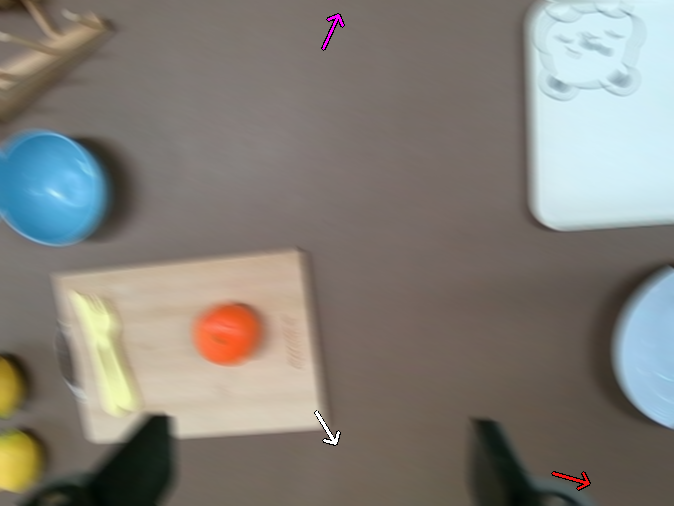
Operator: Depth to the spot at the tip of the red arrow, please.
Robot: 0.658 metres
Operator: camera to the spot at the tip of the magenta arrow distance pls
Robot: 0.598 metres
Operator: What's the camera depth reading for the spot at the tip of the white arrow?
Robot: 0.683 metres
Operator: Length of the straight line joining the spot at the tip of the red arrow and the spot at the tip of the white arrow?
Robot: 0.343 metres
